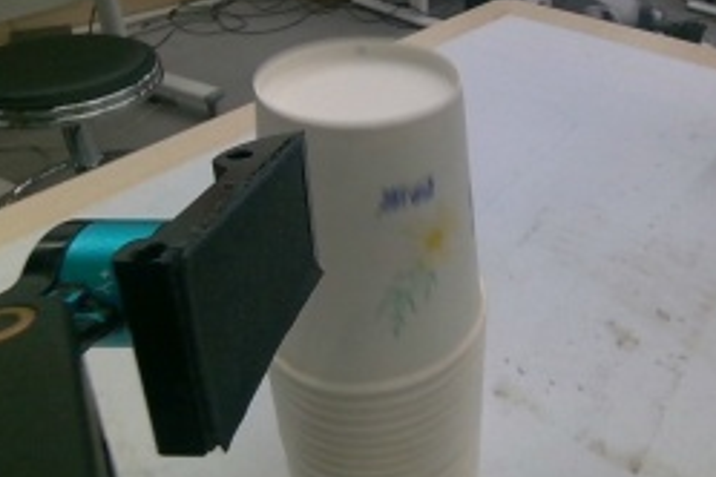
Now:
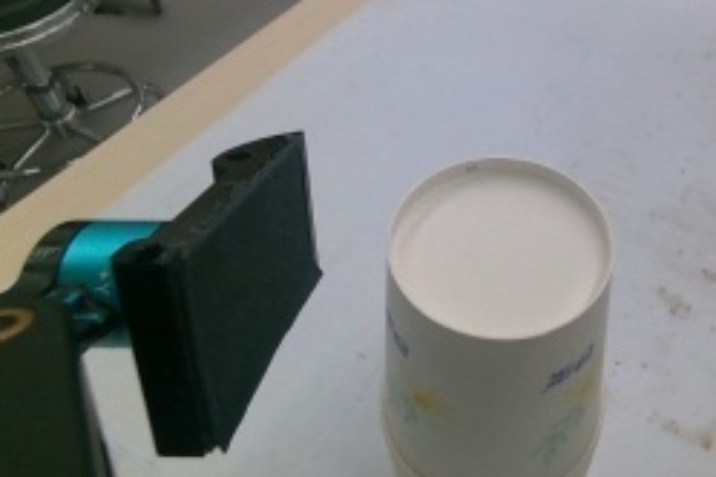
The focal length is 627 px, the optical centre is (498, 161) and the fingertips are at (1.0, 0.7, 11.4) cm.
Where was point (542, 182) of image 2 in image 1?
[418, 65]
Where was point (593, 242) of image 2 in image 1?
[445, 93]
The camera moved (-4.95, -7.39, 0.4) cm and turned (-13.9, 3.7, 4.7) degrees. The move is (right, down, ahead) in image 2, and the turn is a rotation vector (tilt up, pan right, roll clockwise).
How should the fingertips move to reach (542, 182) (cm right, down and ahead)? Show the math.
In image 1: (418, 65)
Lens distortion: small
Without the rotation = (418, 65) rotated by (13.9, -3.7, -4.7) degrees = (354, -93)
Disparity in y = -93 - 182 = -275 px
Pixels from centre = -93 - 161 = -254 px
Depth = (focal length × move down - pixels from centre × move ahead) / disparity = (627 × (-7.39) - (-254) × 0.4) / (-275) = (-4633.53 - (-101.6)) / (-275) = -4531.93 / (-275) = 16.5 cm
Right of the camera = (x - centre x) × depth / focal length = (542 - 498) × 16.5 / 627 = 1.2 cm
Down from the camera = (y - centre y) × depth / focal length = (182 - 161) × 16.5 / 627 = 0.6 cm
Offset = (right, down, depth) - fingertips = (1.2, 0.6, 16.5) - (1.0, 0.7, 11.4) = (0.2, -0.1, 5.1) cm
Between the fingers? no
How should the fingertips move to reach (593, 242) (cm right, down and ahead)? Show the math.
In image 1: (445, 93)
Lens distortion: small
Without the rotation = (445, 93) rotated by (13.9, -3.7, -4.7) degrees = (387, -63)
Disparity in y = -63 - 242 = -305 px
Pixels from centre = -63 - 161 = -224 px
Depth = (focal length × move down - pixels from centre × move ahead) / disparity = (627 × (-7.39) - (-224) × 0.4) / (-305) = (-4633.53 - (-89.6)) / (-305) = -4543.93 / (-305) = 14.9 cm
Right of the camera = (x - centre x) × depth / focal length = (593 - 498) × 14.9 / 627 = 2.3 cm
Down from the camera = (y - centre y) × depth / focal length = (242 - 161) × 14.9 / 627 = 1.9 cm
Offset = (right, down, depth) - fingertips = (2.3, 1.9, 14.9) - (1.0, 0.7, 11.4) = (1.3, 1.2, 3.5) cm
Between the fingers? no
